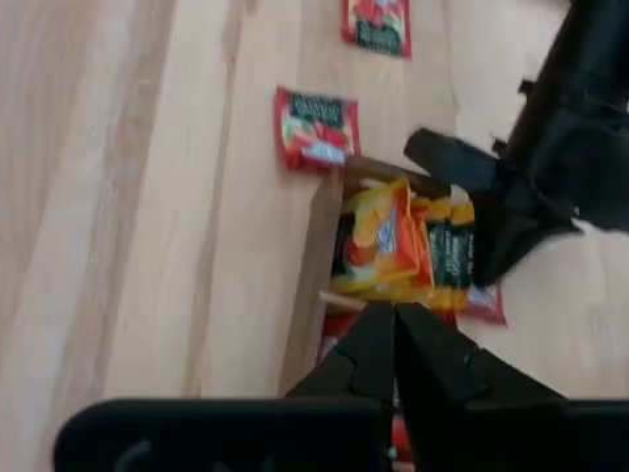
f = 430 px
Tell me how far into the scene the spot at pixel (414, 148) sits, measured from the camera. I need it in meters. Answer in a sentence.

From where the picture was taken, the spot at pixel (414, 148) is about 0.245 meters away.

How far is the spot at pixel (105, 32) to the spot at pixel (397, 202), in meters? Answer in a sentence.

From the spot at pixel (105, 32) to the spot at pixel (397, 202) it is 0.229 meters.

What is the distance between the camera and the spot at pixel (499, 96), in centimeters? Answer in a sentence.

Along the camera's viewing axis, the spot at pixel (499, 96) is 38.9 centimeters out.

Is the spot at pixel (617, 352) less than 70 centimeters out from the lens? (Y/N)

Y

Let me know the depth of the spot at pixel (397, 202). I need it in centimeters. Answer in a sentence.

Along the camera's viewing axis, the spot at pixel (397, 202) is 24.2 centimeters out.

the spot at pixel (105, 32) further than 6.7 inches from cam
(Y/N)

Y

